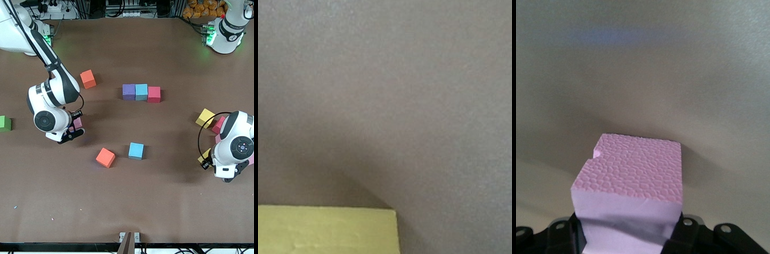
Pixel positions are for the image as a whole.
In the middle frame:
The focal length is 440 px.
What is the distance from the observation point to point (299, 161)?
0.172 metres

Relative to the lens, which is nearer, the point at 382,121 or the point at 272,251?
the point at 272,251

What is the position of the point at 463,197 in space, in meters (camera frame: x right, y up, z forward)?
(0.030, -0.027, 0.174)

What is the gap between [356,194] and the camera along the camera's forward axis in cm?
17.4

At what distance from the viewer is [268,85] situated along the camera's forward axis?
0.168m

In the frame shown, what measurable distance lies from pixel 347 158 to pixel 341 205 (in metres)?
0.019

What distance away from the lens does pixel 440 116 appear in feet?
0.555

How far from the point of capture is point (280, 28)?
0.164m

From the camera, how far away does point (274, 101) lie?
0.168 meters

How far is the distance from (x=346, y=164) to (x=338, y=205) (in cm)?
1.7

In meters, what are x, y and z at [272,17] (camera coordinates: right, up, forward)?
(-0.042, 0.041, 0.164)

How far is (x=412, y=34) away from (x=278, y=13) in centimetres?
5.0

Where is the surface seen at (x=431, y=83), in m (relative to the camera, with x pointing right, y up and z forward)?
(0.017, 0.016, 0.167)

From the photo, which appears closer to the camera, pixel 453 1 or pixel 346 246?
pixel 346 246

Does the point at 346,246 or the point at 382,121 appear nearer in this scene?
the point at 346,246

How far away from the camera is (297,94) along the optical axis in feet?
0.551

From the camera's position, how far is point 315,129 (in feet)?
0.558

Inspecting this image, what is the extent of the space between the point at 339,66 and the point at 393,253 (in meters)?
0.072

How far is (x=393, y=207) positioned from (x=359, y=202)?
0.014m

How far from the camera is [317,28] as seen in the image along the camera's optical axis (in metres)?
0.164

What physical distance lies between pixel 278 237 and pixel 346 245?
0.023m
